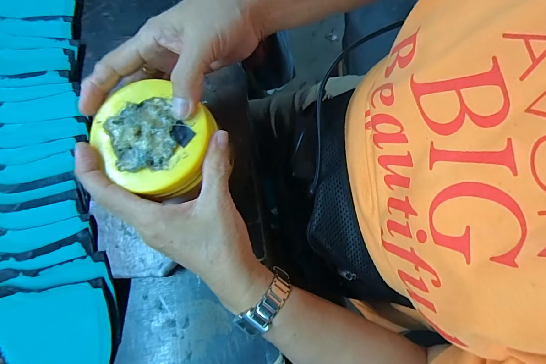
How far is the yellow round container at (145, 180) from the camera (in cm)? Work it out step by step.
Edge pixels: (89, 132), (215, 132)
Actual span: about 9.9 cm
Apparent span = 215 - 89 = 126 px
Focal length: about 310 px
Depth = focal length * actual span / apparent span = 310 * 9.9 / 126 = 24.4 cm
